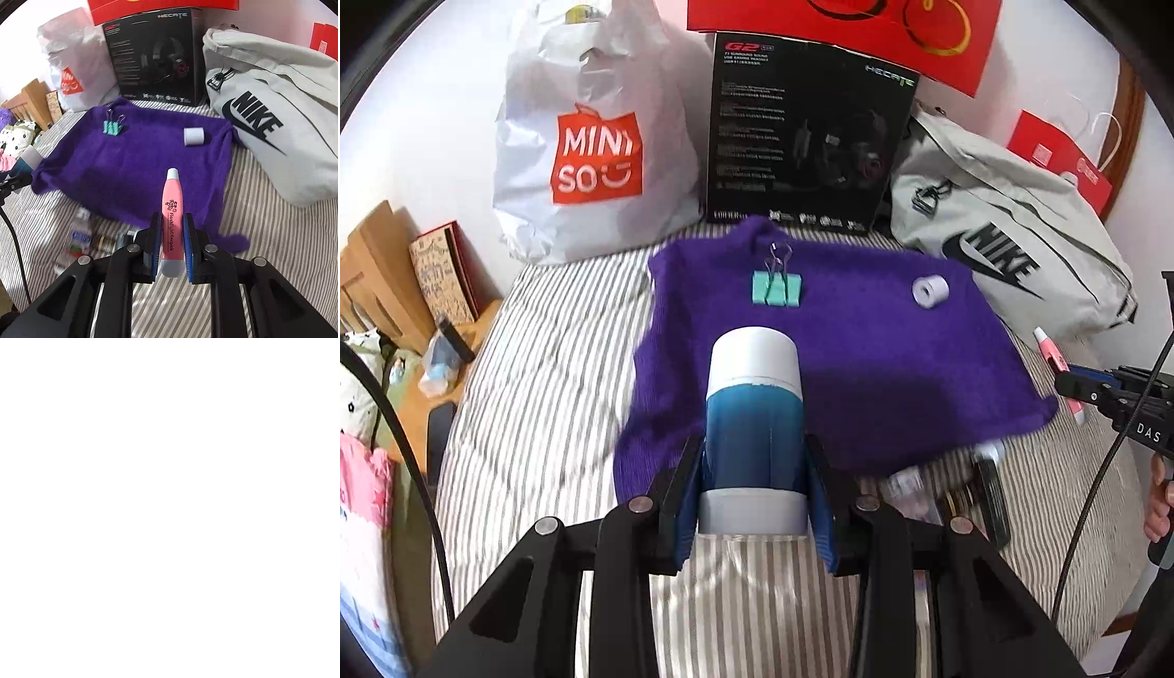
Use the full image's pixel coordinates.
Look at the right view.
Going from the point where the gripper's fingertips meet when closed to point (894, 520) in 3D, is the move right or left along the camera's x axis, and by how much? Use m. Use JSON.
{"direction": "right", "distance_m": 0.035}

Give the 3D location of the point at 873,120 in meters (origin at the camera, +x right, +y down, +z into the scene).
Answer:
(0.127, -0.253, 0.247)

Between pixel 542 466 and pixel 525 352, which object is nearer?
pixel 542 466

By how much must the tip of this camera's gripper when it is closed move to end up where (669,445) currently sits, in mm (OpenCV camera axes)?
(-46, 11, 38)

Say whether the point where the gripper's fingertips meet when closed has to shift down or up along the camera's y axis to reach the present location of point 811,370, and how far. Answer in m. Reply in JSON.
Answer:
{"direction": "up", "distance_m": 0.029}

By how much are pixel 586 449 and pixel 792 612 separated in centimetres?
17.3

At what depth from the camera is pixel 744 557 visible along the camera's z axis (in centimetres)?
16.8

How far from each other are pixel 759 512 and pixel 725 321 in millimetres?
198

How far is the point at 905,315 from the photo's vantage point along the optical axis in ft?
0.961

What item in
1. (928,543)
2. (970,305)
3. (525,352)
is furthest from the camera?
(970,305)

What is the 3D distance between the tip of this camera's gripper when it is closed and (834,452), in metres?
0.098

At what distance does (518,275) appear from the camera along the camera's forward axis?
0.296 m

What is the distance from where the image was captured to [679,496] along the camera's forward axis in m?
0.079

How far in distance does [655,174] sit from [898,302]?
0.879 feet

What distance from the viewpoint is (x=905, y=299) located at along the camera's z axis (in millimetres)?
309

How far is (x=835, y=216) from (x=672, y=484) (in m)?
0.366

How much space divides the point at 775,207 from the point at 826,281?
0.383ft

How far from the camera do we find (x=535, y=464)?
183mm

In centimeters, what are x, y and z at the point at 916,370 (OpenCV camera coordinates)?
(14.4, 0.7, 25.5)

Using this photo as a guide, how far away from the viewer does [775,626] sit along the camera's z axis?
0.464 ft

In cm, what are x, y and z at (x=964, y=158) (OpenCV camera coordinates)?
(22.7, -21.8, 23.5)

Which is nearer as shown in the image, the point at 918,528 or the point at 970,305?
the point at 918,528

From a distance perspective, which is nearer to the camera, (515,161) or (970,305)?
(515,161)

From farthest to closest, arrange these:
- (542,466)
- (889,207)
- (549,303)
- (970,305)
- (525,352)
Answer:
(889,207), (970,305), (549,303), (525,352), (542,466)

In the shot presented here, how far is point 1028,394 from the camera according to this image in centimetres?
21.8

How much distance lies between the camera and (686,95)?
23.6 cm

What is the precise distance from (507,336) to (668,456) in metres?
0.223
